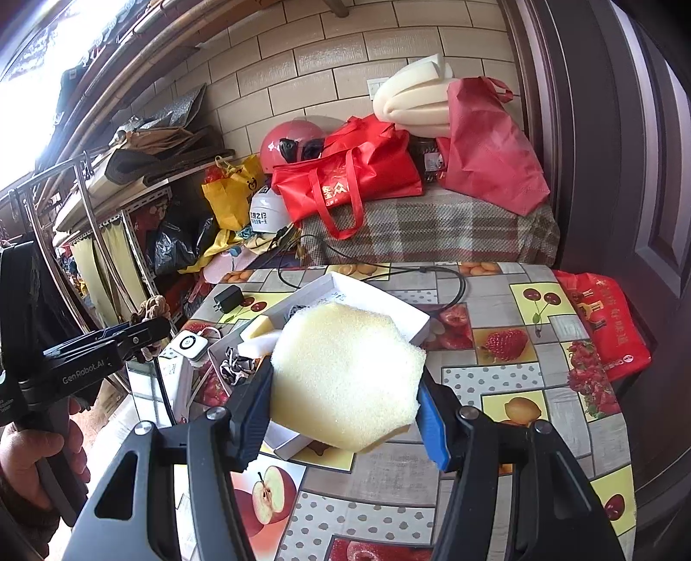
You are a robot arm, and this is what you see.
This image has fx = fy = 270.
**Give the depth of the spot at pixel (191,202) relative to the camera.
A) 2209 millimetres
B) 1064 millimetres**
B

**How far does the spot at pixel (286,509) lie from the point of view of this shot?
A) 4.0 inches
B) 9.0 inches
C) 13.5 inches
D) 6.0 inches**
B

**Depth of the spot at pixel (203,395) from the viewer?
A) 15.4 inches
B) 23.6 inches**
A

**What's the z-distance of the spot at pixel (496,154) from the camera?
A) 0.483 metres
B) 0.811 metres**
A

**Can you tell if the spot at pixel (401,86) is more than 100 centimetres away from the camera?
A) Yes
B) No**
B

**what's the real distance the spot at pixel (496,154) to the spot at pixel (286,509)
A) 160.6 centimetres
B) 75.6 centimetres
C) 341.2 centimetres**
B

